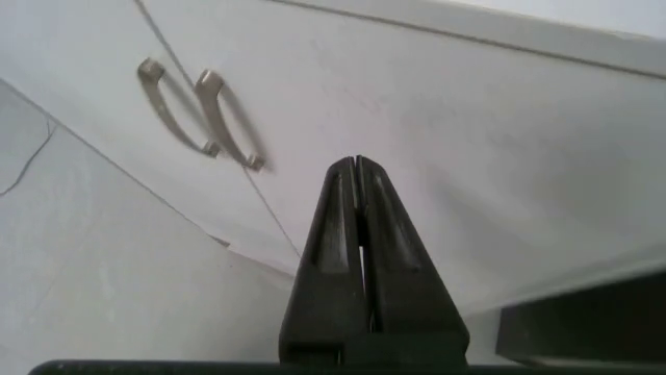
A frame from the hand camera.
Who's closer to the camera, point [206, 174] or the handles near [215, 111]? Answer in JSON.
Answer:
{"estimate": "handles near [215, 111]"}
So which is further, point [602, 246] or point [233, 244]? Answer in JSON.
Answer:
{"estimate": "point [233, 244]"}
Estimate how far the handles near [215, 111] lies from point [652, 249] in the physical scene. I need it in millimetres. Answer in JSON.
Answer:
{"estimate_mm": 284}
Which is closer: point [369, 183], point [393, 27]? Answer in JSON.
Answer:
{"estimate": "point [369, 183]"}
